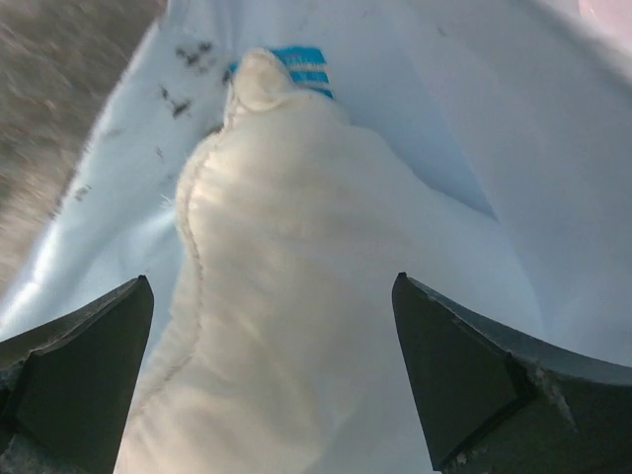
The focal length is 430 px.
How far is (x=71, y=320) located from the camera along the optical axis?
0.10 meters

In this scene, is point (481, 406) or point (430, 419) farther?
point (430, 419)

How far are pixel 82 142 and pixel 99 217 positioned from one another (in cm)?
5.6

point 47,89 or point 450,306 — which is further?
point 47,89

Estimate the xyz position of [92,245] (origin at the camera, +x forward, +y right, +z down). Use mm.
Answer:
(270, -149, 6)

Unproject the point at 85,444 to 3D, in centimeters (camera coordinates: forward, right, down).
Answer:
(9.3, -5.3, 4.8)

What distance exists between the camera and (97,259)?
10.86 inches

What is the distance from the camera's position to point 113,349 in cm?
10.8

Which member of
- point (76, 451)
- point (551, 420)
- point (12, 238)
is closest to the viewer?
point (551, 420)

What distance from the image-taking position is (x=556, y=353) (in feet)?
0.29

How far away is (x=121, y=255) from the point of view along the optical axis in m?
0.28

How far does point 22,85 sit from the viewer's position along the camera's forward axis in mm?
259

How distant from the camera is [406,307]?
0.14 meters

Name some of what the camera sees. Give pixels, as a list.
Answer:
- cream-white pillow (284, 297)
- blue-striped tag (299, 61)

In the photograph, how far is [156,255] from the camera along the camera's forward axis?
292 mm

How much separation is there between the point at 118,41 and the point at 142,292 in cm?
23.4

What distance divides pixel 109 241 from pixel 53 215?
3.9cm

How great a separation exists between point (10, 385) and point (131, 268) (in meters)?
0.23
